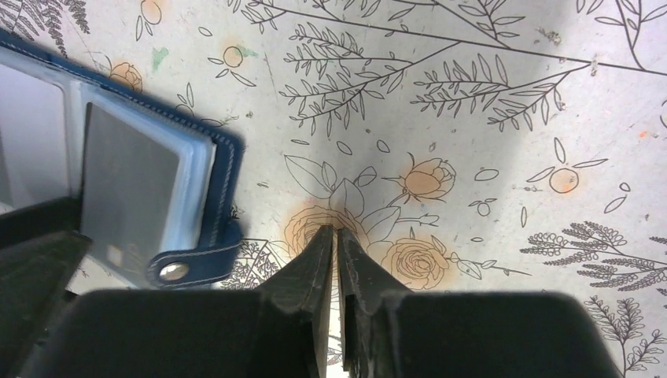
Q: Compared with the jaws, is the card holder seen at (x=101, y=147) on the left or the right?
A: left
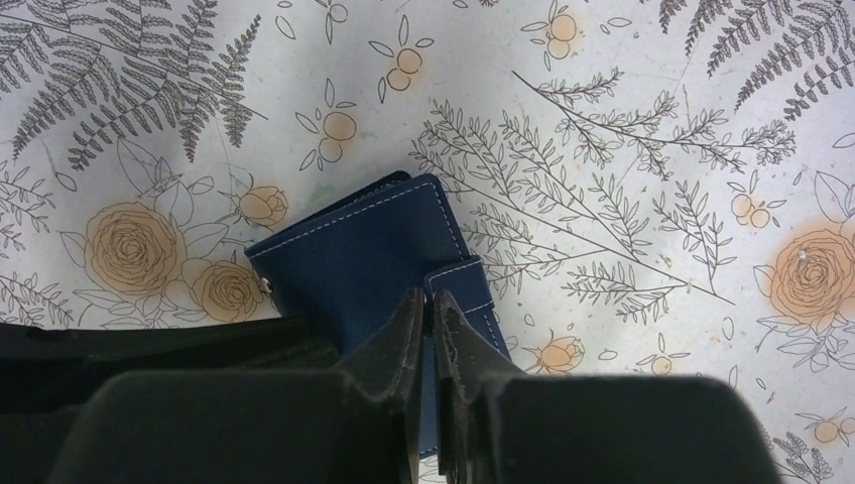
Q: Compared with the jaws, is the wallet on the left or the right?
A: left
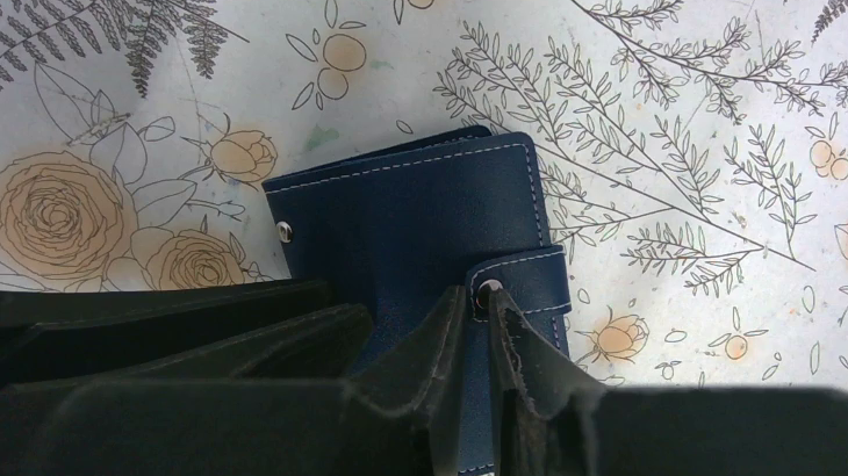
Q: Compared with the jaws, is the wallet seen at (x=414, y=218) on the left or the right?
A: left
